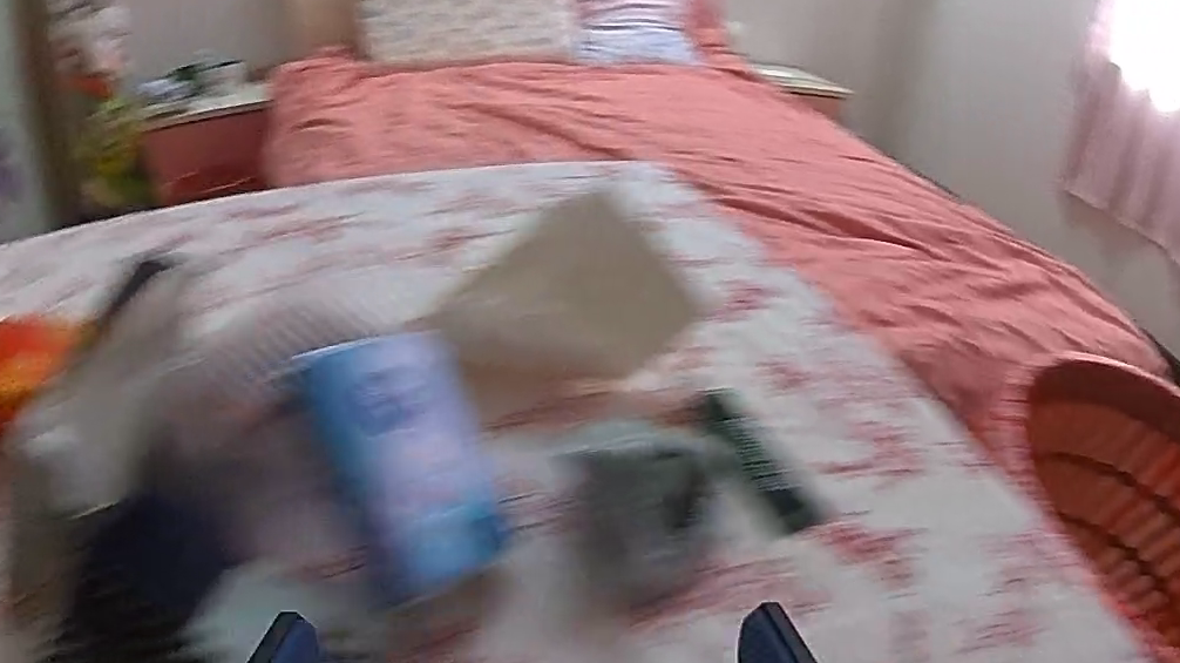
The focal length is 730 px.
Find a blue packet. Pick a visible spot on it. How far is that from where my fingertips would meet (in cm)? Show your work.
Where the fingertips would meet: at (530, 625), depth ~ 13.1 cm
Blue packet: at (390, 408), depth ~ 21.7 cm
Ahead = object depth - fingertip depth = 21.7 - 13.1 = 8.6 cm
Right of the fingertips ~ -4.3 cm
Down from the fingertips ~ -4.3 cm
Straight-line distance = sqrt(ahead**2 + right**2 + down**2) = sqrt(8.6**2 + (-4.3)**2 + (-4.3)**2) = 10.5 cm
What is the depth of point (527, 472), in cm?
28.3
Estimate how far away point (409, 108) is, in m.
1.65
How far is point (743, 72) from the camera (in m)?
2.08
